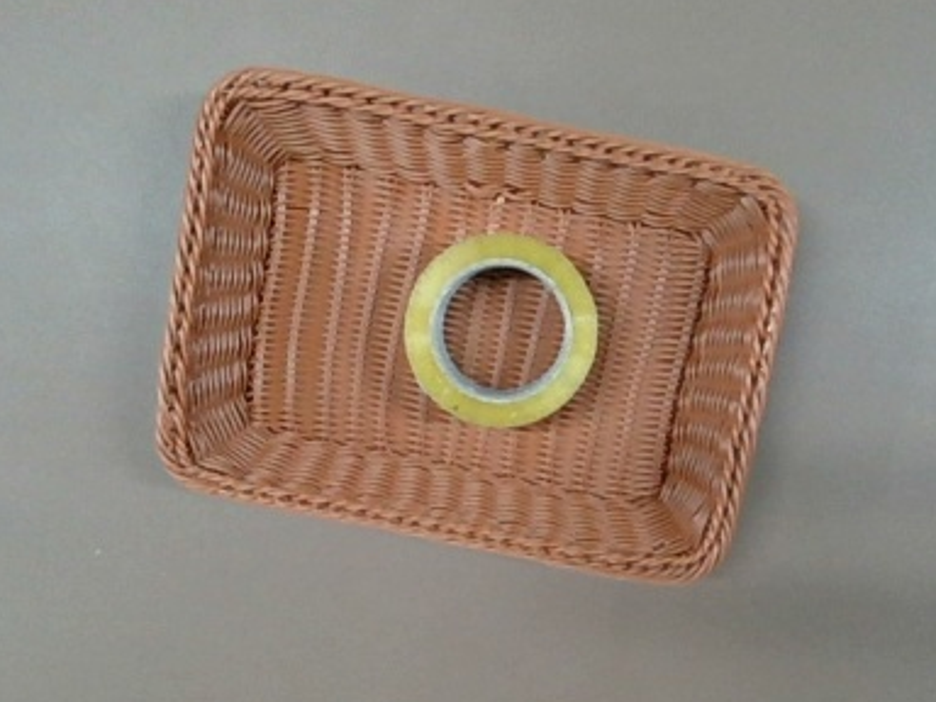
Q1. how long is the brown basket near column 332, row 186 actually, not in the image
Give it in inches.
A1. I'd put the brown basket near column 332, row 186 at 13.5 inches.

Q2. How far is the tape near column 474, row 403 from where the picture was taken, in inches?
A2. The camera is 21.8 inches from the tape near column 474, row 403.

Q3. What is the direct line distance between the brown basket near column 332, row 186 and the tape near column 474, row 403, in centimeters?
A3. Approximately 16.6 centimeters.

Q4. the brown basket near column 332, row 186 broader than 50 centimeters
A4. No

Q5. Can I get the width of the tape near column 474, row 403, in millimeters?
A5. Somewhere near 110 millimeters.

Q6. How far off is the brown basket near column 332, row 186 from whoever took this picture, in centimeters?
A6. 58.7 centimeters.

